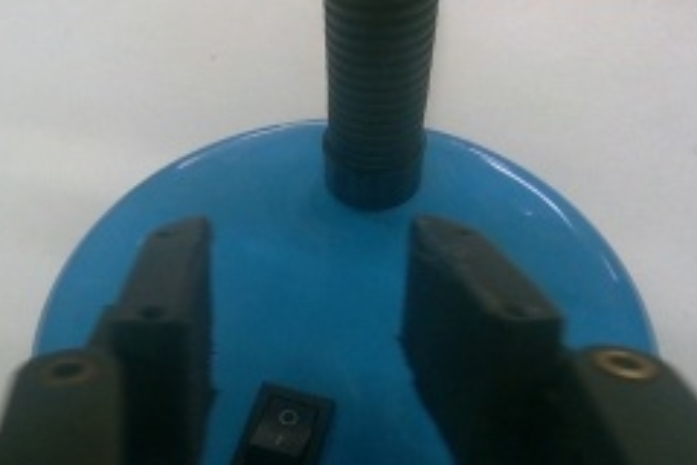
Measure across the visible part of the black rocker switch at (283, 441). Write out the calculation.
True span ≈ 1.4 cm
Opposite edges: (246, 430), (318, 452)
Span in the image = sqrt((318 - 246)^2 + (452 - 430)^2) = 75 px
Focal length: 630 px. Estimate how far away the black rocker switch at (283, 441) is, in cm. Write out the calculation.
Depth = focal length * true span / span in the image = 630 * 1.4 / 75 = 11.8 cm
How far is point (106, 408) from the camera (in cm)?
6.7
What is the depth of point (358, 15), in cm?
11.7
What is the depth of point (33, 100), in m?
0.23
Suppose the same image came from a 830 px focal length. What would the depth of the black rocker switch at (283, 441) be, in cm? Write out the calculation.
Depth = focal length * true span / span in the image = 830 * 1.4 / 75 = 15.5 cm
